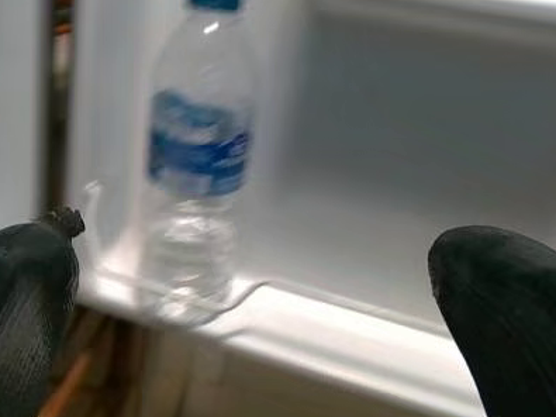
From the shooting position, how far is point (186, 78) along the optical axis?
32.9cm

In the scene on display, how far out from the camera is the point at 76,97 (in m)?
0.382

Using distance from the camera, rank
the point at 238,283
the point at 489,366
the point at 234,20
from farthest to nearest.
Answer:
the point at 238,283 → the point at 234,20 → the point at 489,366

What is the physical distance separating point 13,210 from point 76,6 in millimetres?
168

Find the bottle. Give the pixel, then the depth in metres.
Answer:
(197, 206), 0.366 metres

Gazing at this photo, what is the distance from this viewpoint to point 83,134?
1.283ft

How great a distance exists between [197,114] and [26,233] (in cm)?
25.7

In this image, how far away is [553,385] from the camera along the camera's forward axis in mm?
74

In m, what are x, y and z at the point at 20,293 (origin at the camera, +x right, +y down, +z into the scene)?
(-0.033, 0.011, 0.071)

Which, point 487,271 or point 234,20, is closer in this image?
point 487,271

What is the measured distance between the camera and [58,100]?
0.396m

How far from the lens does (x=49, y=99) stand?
39.5 centimetres

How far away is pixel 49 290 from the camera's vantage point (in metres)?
0.081

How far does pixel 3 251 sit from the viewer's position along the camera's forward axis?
0.076 m

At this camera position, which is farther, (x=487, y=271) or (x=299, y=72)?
(x=299, y=72)

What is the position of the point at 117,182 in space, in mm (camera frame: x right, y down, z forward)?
(-115, -19, 403)

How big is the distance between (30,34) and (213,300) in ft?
0.739

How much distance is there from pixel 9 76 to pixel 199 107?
0.160 m
